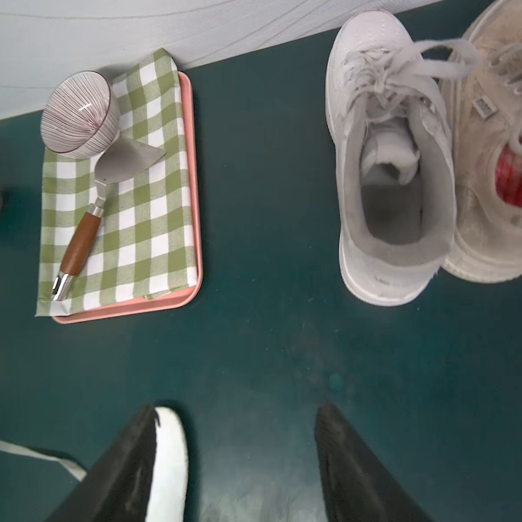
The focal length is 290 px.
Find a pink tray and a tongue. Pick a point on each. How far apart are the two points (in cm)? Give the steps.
Pink tray: pixel (142, 305), depth: about 35.3 cm
Tongue: pixel (389, 147), depth: about 21.3 cm
Offset across the image: about 25.4 cm
Depth offset = 35.3 - 21.3 = 14.0 cm
Total distance = sqrt(offset across the image^2 + depth offset^2) = sqrt(25.4^2 + 14.0^2) = 29.0 cm
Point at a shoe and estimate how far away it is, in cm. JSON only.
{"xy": [386, 107], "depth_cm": 21.0}
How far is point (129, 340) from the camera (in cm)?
35.6
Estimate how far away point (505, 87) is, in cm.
22.8
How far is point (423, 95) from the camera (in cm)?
19.9
